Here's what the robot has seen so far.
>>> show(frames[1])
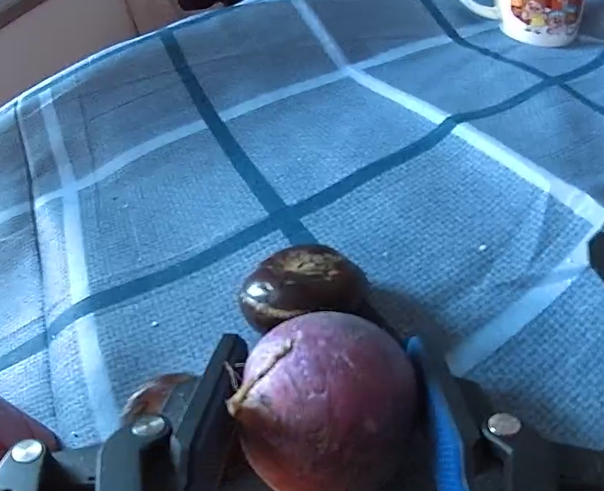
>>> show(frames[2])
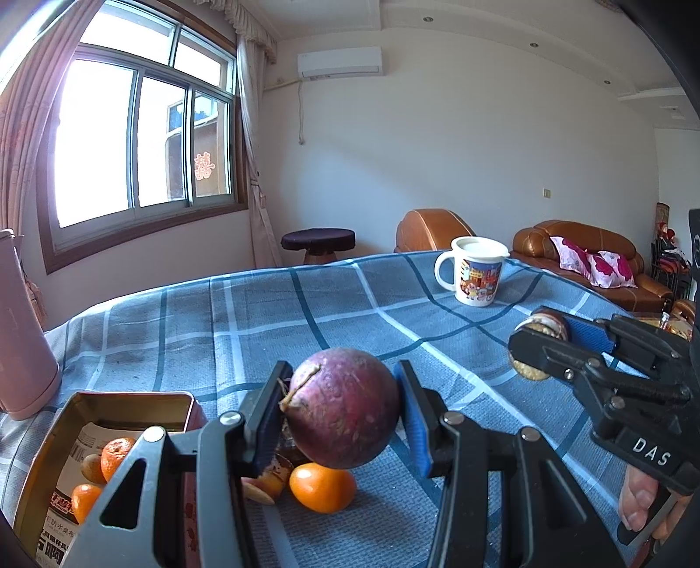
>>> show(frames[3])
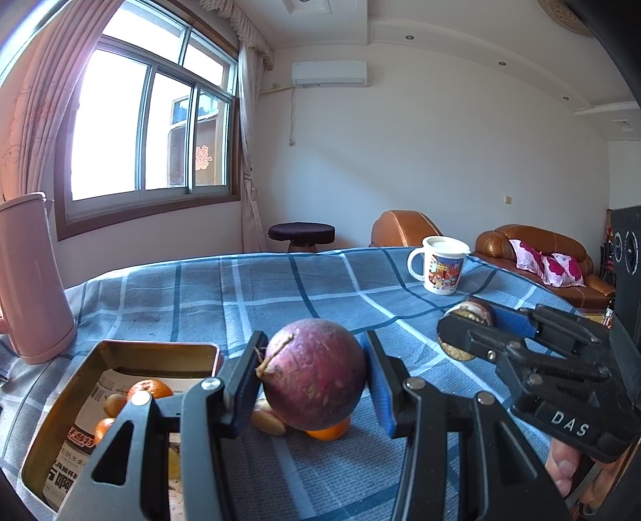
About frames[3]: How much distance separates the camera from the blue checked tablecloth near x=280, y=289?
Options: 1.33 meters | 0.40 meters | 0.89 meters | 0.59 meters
0.40 meters
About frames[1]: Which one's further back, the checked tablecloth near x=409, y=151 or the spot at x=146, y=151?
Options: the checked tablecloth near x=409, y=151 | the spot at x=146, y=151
the spot at x=146, y=151
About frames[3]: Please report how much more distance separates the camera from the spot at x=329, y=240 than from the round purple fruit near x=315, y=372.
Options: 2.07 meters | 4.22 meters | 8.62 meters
2.07 meters
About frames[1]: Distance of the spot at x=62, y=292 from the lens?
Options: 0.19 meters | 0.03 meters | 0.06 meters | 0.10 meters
0.19 meters
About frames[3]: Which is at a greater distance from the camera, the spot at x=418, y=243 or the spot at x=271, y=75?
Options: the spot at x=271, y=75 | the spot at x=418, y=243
the spot at x=271, y=75
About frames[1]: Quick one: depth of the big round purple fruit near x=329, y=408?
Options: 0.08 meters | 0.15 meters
0.08 meters
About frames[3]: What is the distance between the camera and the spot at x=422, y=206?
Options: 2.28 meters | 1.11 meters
2.28 meters
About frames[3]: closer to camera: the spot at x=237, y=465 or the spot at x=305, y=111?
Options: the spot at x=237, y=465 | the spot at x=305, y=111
the spot at x=237, y=465
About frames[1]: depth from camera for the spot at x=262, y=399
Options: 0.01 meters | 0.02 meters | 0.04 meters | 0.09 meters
0.09 meters
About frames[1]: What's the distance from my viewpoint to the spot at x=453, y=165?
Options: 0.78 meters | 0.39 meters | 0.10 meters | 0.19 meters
0.19 meters
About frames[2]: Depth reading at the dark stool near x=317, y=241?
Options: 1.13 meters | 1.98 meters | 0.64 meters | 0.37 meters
1.98 meters
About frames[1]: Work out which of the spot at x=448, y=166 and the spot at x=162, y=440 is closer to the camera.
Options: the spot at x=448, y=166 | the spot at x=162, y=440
the spot at x=162, y=440
